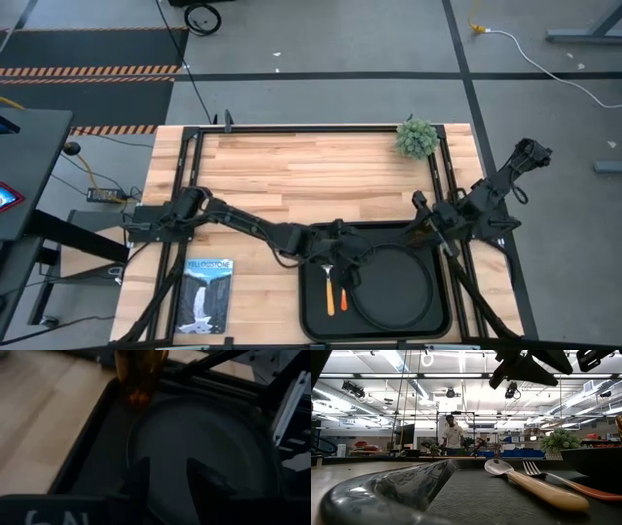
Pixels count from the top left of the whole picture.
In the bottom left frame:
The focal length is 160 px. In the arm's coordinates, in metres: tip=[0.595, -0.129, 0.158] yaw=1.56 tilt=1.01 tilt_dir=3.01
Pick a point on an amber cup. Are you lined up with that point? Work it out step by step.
Amber cup: pixel (140, 372)
Spot straight below the gripper: (145, 512)
Gap right in the image ≈ -0.030 m
Gap up in the image ≈ 0.198 m
Image right, in the arm's axes = (cos(yaw), sin(yaw)) = (cos(1.56), sin(1.56)) = (0.011, 1.000)
Image up, in the arm's axes = (-sin(yaw), cos(yaw)) = (-1.000, 0.011)
Move = gap right · image right + gap up · image up = -0.030 · (0.011, 1.000) + 0.198 · (-1.000, 0.011) = (-0.198, -0.028) m
Goal = tip + move = (0.595, -0.129) + (-0.198, -0.028) = (0.397, -0.157) m
Distance to move = √((-0.198)² + (-0.028)²) = 0.200 m
Lined up (within 0.02 m)? 0.200 ≥ 0.02, so no
